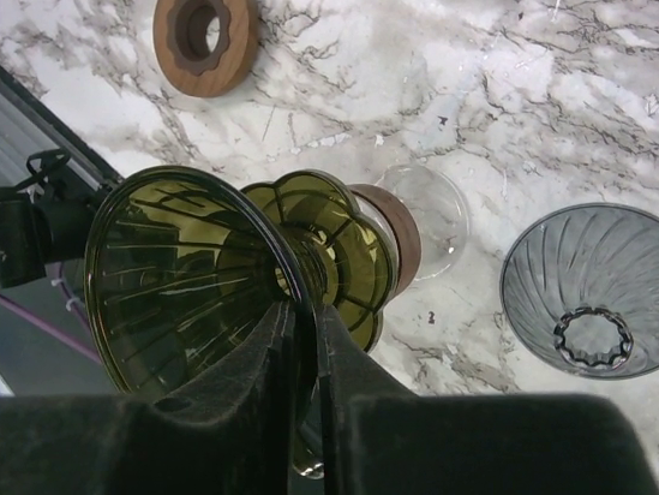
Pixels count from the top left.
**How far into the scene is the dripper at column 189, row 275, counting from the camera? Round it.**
Roughly 0.19 metres.

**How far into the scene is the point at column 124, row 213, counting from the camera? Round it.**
Roughly 0.17 metres.

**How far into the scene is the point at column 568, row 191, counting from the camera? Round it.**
Roughly 0.28 metres.

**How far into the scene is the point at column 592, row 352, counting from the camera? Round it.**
Roughly 0.22 metres.

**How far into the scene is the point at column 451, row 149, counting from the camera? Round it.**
Roughly 0.31 metres.

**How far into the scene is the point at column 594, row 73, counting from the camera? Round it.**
Roughly 0.27 metres.

